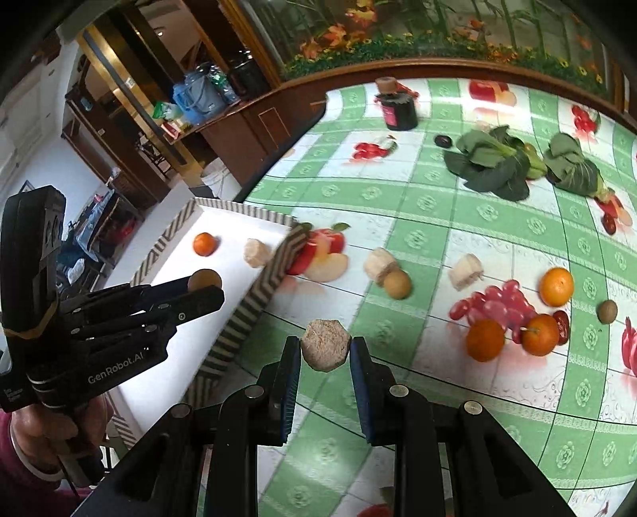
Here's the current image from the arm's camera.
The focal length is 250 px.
Operator: Along the viewing direction, how far away is the tan cut chunk seen at x=326, y=340, in cm? A rough figure will do. Digits only.
Robot: 12
Operator: How far into the scene is the tan round fruit seen at x=397, y=284, counting from the camera, in cm? A rough figure will do. Digits only.
Robot: 19
Operator: To grasp the tan round fruit seen at x=397, y=284, what opening width is needed, in cm? A rough figure will do. Digits only.
Robot: 2
Operator: How far are the tan cut chunk seen at x=326, y=340 and the tan round fruit seen at x=397, y=284 from each other, in cm? A rough figure will do. Digits only.
Robot: 9
